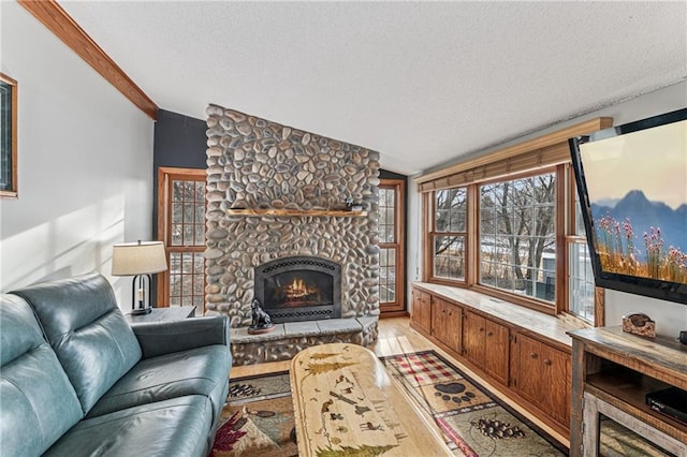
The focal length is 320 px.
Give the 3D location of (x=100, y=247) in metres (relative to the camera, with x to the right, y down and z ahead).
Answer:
(-2.16, 0.17, 2.82)

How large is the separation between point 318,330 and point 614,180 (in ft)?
9.20

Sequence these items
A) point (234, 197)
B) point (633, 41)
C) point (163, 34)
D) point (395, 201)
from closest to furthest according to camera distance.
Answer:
1. point (633, 41)
2. point (163, 34)
3. point (234, 197)
4. point (395, 201)

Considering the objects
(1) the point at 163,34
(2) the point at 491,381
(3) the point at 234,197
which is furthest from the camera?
(3) the point at 234,197

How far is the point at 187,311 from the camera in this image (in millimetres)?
3049

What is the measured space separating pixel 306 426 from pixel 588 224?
205 centimetres

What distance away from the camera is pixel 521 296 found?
3.09 m

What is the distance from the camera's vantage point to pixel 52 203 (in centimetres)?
217

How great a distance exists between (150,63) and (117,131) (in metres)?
0.81

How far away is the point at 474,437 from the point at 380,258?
300 cm

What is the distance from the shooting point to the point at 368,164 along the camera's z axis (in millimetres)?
3996

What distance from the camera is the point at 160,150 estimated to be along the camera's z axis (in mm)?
3963

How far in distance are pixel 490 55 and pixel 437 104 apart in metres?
0.71

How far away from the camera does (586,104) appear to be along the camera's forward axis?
2139mm

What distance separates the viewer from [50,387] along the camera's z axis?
138cm

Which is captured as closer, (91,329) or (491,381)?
(91,329)

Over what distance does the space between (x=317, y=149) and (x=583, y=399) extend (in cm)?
324

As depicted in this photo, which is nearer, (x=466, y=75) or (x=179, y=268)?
(x=466, y=75)

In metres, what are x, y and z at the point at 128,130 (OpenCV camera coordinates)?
(-2.24, -1.02, 3.31)

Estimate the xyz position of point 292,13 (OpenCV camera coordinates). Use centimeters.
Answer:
(-27, -114, 169)

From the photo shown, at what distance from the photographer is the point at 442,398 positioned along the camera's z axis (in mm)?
2553

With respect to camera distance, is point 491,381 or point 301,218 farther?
point 301,218

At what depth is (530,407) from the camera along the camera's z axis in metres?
2.35
